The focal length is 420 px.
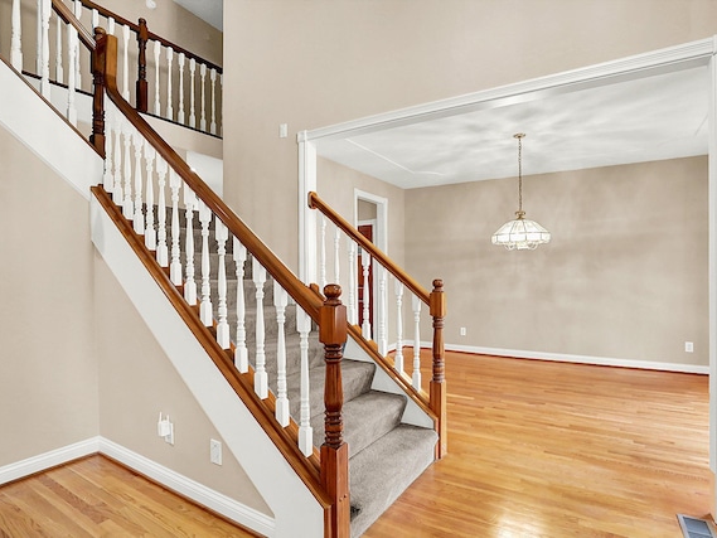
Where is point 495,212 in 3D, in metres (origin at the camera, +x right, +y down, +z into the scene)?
(1.98, -0.82, 6.03)

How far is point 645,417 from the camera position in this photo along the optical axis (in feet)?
11.5

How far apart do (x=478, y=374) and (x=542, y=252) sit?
202 centimetres

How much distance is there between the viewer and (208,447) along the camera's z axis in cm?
209

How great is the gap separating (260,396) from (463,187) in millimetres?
5124

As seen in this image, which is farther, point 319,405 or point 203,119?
point 203,119

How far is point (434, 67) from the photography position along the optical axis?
2.80 meters

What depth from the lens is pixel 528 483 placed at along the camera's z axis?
7.91 feet

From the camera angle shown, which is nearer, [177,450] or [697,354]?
[177,450]

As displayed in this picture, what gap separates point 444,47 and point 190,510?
10.2ft

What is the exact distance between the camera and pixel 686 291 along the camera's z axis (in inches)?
196

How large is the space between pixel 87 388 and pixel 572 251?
5.50 metres

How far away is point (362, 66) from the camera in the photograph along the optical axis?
309 cm

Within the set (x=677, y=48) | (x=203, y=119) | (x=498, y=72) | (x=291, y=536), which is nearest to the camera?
(x=291, y=536)

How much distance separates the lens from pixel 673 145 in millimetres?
4502

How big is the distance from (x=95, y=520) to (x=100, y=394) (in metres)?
0.93

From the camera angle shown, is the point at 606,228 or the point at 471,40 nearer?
the point at 471,40

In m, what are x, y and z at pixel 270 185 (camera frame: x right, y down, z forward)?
(-0.76, -0.71, 3.56)

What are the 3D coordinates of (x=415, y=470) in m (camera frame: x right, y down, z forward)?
(0.33, 1.17, 2.43)

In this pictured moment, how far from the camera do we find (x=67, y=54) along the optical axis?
4074 mm

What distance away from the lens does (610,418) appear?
347 centimetres

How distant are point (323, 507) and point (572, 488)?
5.01 feet

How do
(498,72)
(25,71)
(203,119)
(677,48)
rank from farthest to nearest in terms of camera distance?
(203,119) → (25,71) → (498,72) → (677,48)
